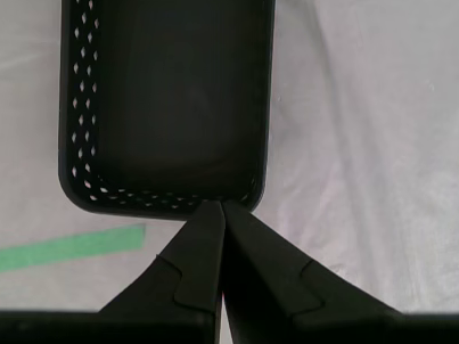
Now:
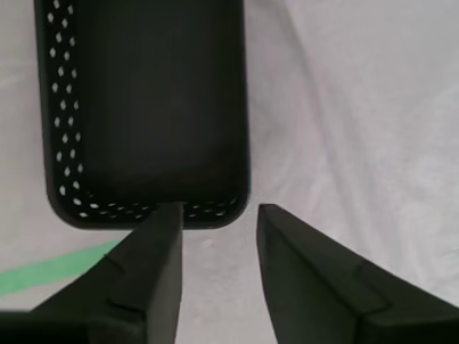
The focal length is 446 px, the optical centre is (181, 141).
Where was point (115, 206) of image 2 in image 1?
[125, 192]
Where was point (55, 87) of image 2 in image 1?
[76, 67]
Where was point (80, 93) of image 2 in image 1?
[99, 76]
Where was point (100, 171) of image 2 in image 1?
[113, 156]
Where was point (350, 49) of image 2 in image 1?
[375, 57]
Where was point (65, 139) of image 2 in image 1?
[81, 121]
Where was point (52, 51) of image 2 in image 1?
[77, 32]
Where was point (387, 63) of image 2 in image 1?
[412, 74]
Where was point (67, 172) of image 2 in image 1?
[80, 154]
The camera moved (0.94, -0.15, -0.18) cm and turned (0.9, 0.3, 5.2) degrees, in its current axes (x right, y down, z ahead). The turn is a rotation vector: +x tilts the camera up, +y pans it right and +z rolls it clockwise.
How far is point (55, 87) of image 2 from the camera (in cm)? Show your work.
Same point in image 1: (76, 67)
Lens distortion: small
Without the rotation = (76, 67) rotated by (-0.9, -0.3, -5.2) degrees = (68, 84)
Parallax in x = 68 - 55 = 13 px
Pixels from centre = 68 - 181 = -113 px
Depth = (focal length * move right - pixels from centre * move ahead) / parallax = (446 * 0.94 - (-113) * (-0.18)) / 13 = (419.24 - 20.34) / 13 = 398.9 / 13 = 30.7 cm
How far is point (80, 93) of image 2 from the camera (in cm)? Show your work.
Same point in image 1: (99, 76)
Lens distortion: small
Without the rotation = (99, 76) rotated by (-0.9, -0.3, -5.2) degrees = (92, 91)
Parallax in x = 92 - 80 = 12 px
Pixels from centre = 92 - 181 = -89 px
Depth = (focal length * move right - pixels from centre * move ahead) / parallax = (446 * 0.94 - (-89) * (-0.18)) / 12 = (419.24 - 16.02) / 12 = 403.22 / 12 = 33.6 cm
